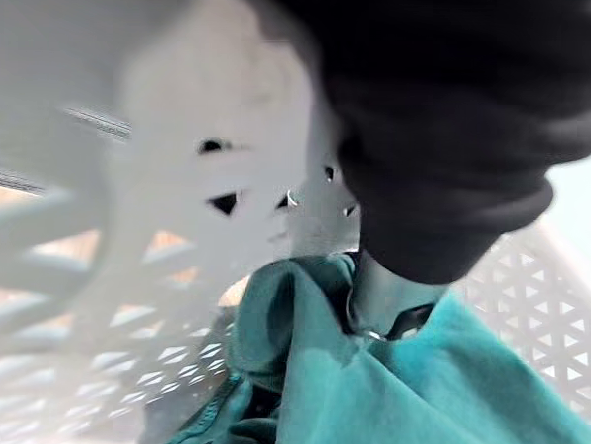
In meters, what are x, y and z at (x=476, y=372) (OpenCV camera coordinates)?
(0.074, 0.062, 0.119)

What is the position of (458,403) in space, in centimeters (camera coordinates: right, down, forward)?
(6.5, 7.2, 11.5)

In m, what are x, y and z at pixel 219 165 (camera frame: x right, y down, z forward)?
(-0.015, -0.011, 0.062)

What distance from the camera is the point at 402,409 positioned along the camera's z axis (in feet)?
0.332

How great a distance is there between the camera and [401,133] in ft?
0.171

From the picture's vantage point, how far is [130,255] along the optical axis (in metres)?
0.068

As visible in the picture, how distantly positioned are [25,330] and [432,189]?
9.7cm

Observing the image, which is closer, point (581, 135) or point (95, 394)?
point (581, 135)

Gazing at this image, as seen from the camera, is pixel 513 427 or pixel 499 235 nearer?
pixel 499 235

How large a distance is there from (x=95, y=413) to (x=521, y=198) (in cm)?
19.4

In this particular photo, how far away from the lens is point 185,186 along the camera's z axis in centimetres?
6.0

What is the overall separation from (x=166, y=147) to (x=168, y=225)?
0.019 metres

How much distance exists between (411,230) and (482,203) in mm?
16

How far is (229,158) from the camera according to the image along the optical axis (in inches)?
2.46

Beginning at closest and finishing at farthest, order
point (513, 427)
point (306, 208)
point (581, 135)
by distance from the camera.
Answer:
1. point (581, 135)
2. point (306, 208)
3. point (513, 427)

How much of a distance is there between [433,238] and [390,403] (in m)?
0.067

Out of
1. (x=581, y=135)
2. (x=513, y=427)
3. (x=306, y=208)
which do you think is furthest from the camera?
(x=513, y=427)

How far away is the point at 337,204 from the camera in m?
0.083

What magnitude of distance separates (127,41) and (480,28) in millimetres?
46

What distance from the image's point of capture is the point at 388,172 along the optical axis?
61 millimetres

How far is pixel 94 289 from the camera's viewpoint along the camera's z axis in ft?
0.237

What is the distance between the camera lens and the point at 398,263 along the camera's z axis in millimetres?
79
